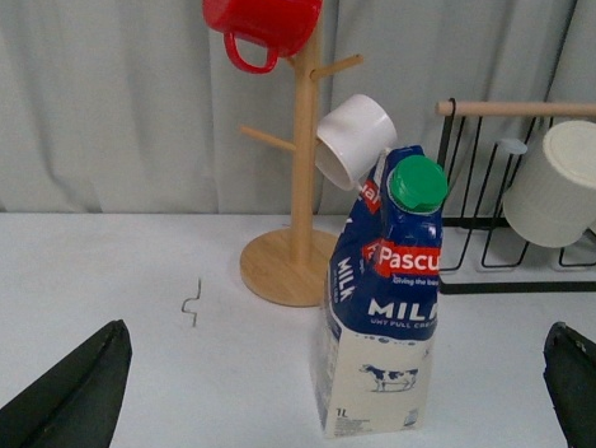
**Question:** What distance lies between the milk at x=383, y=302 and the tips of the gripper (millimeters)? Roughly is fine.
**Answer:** 201 mm

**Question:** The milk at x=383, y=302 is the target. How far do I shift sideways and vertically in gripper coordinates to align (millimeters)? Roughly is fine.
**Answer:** right: 50 mm, down: 120 mm

